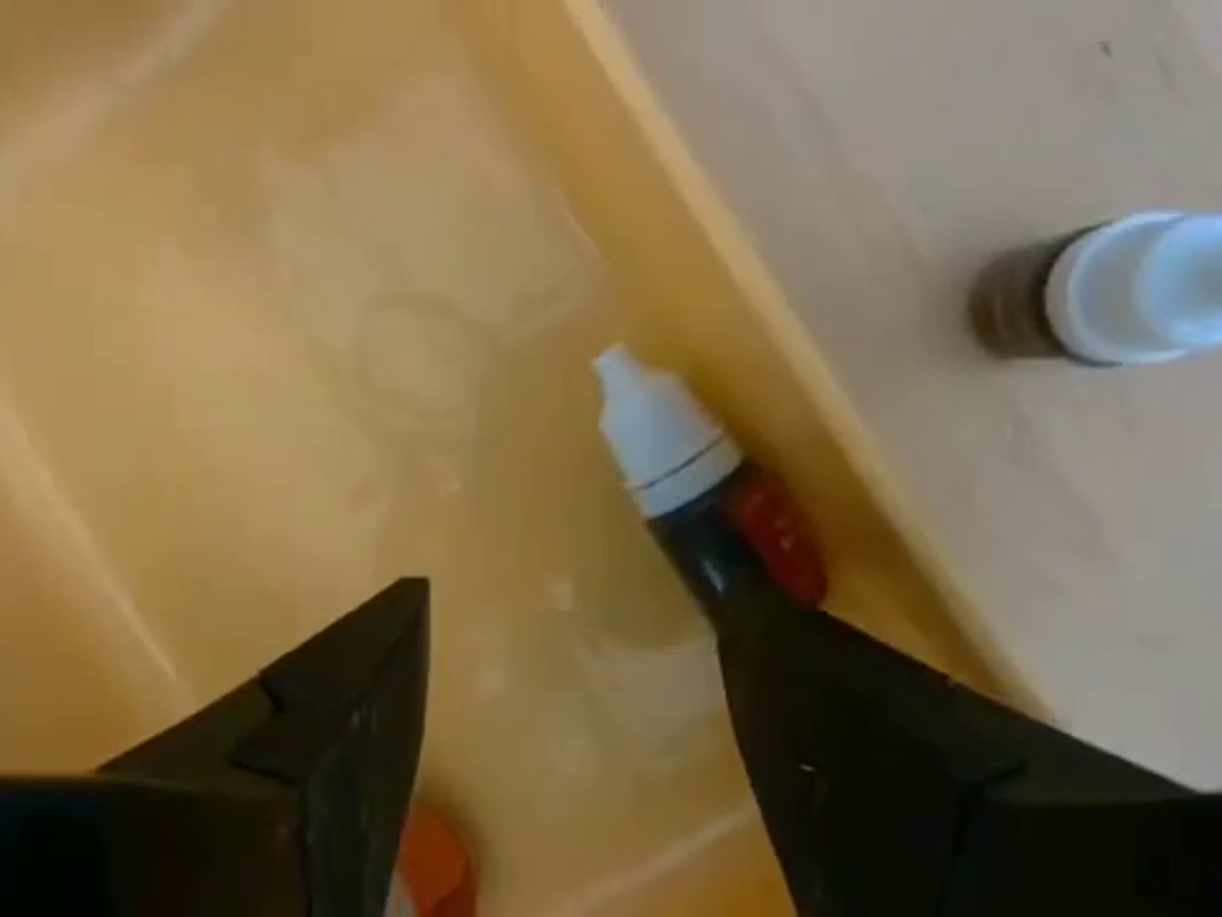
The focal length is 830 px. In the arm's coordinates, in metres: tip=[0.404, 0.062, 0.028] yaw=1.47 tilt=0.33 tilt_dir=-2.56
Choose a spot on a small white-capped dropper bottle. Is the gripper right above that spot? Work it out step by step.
Small white-capped dropper bottle: pixel (678, 497)
Going straight down, the gripper lands at: (606, 568)
Offset right in the picture ≈ 0.012 m
Offset up in the picture ≈ 0.014 m
Picture right, in the arm's axes = (cos(yaw), sin(yaw)) = (cos(1.47), sin(1.47)) = (0.101, 0.995)
Picture up, in the arm's axes = (-sin(yaw), cos(yaw)) = (-0.995, 0.101)
Move = offset right · picture right + offset up · picture up = 0.012 · (0.101, 0.995) + 0.014 · (-0.995, 0.101) = (-0.013, 0.013) m
Target = tip + move = (0.404, 0.062) + (-0.013, 0.013) = (0.391, 0.075) m
Length of the move = √((-0.013)² + 0.013²) = 0.018 m
Lined up (within 0.02 m)? 0.018 < 0.02, so yes
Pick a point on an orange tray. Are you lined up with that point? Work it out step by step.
Orange tray: pixel (123, 383)
Going straight down, the gripper lands at: (606, 568)
Offset right in the picture ≈ -0.087 m
Offset up in the picture ≈ 0.031 m
Picture right, in the arm's axes = (cos(yaw), sin(yaw)) = (cos(1.47), sin(1.47)) = (0.101, 0.995)
Picture up, in the arm's axes = (-sin(yaw), cos(yaw)) = (-0.995, 0.101)
Move = offset right · picture right + offset up · picture up = -0.087 · (0.101, 0.995) + 0.031 · (-0.995, 0.101) = (-0.040, -0.083) m
Target = tip + move = (0.404, 0.062) + (-0.040, -0.083) = (0.364, -0.021) m
Length of the move = √((-0.040)² + (-0.083)²) = 0.092 m
Lined up (within 0.02 m)? 0.092 ≥ 0.02, so no
